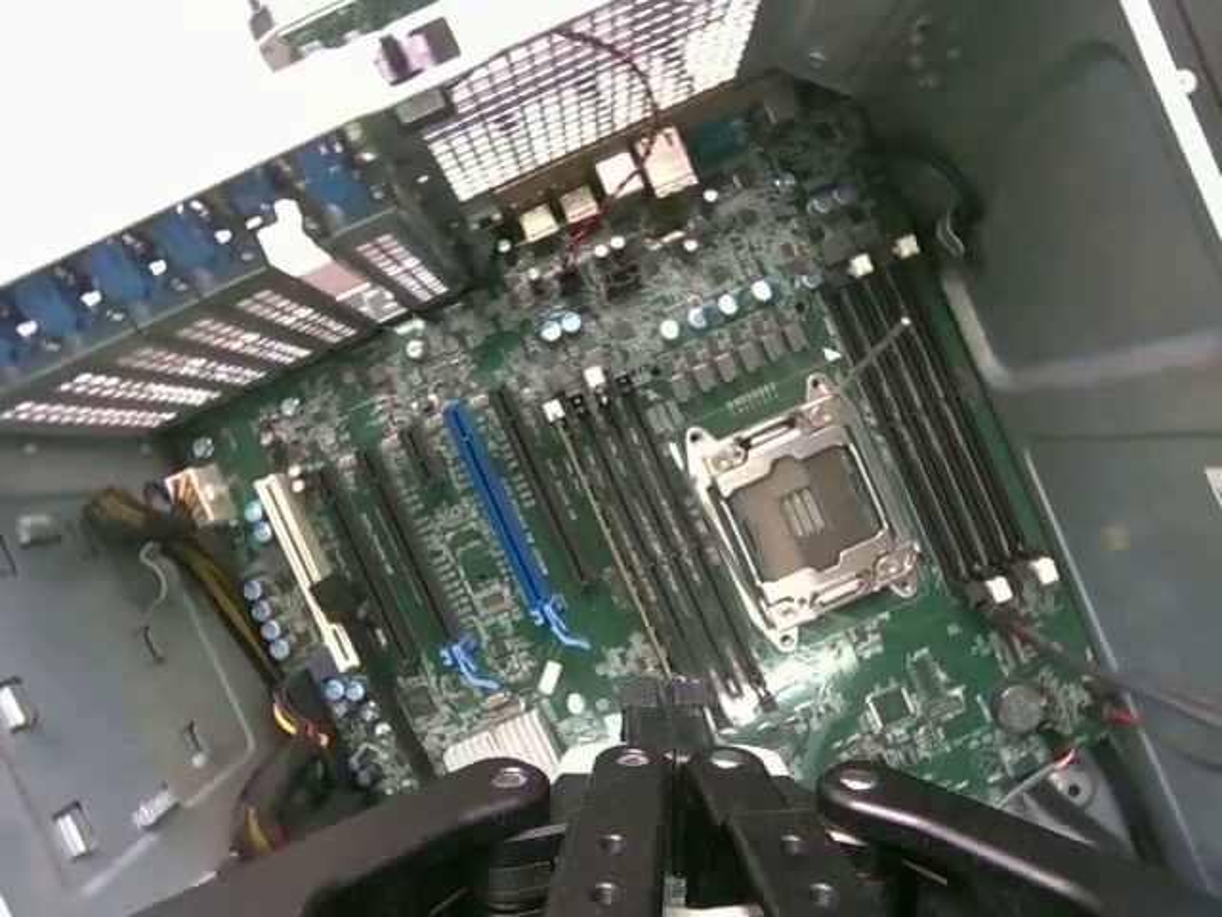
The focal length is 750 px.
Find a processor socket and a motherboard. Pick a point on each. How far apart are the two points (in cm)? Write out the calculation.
Processor socket: pixel (795, 495), depth ~ 31.7 cm
Motherboard: pixel (690, 447), depth ~ 31.8 cm
Gap in the image plane ~ 4.9 cm
Depth gap = 31.8 - 31.7 = 0.1 cm
Straight-line distance = sqrt(gap in the image plane**2 + depth gap**2) = sqrt(4.9**2 + 0.1**2) = 4.9 cm
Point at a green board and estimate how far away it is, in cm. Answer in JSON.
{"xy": [892, 677], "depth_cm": 32.1}
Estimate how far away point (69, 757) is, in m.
0.21
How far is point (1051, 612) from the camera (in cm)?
32.1
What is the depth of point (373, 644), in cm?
32.0
